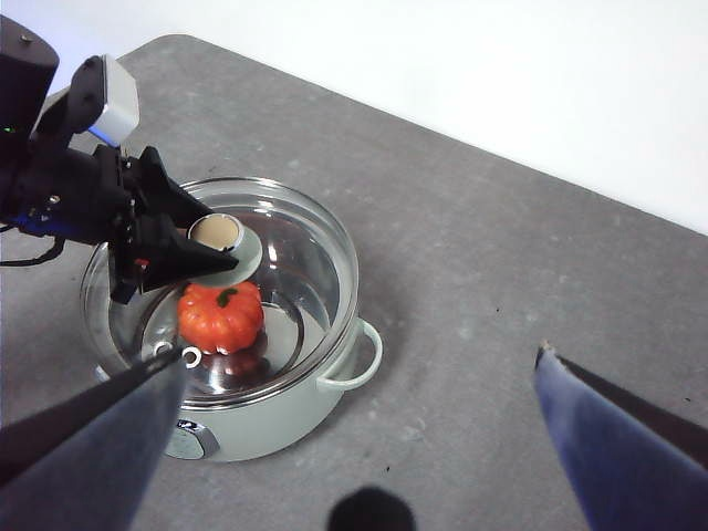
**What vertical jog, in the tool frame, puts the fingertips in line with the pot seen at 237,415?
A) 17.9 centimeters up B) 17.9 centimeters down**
B

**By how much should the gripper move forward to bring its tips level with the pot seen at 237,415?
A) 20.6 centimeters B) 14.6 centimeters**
A

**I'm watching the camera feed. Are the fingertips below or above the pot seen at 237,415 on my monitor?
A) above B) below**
A

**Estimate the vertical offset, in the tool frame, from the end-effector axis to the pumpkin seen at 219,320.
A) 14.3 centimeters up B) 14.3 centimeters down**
B

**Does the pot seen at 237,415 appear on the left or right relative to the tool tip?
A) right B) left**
B

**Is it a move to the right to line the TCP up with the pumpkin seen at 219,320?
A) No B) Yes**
A

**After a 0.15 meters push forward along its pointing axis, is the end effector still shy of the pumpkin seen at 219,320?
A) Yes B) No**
A

